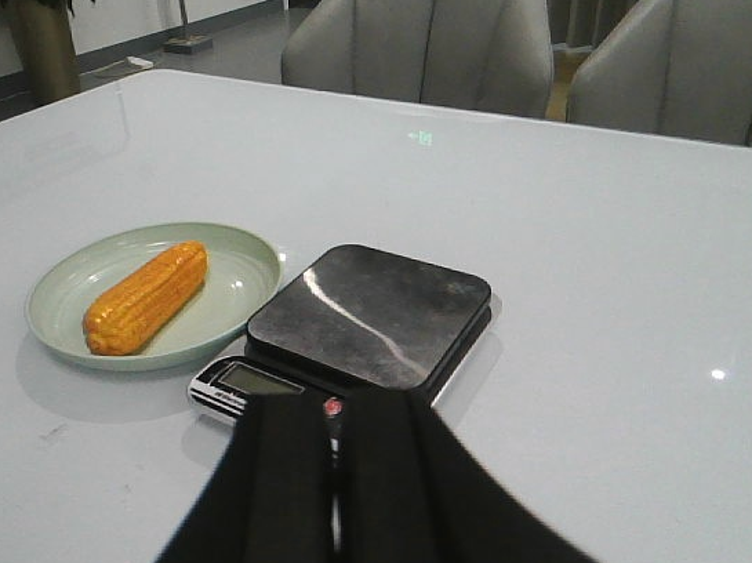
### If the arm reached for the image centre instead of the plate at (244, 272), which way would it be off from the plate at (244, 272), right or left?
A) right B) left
A)

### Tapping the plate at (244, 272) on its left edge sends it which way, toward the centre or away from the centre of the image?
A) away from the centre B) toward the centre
B)

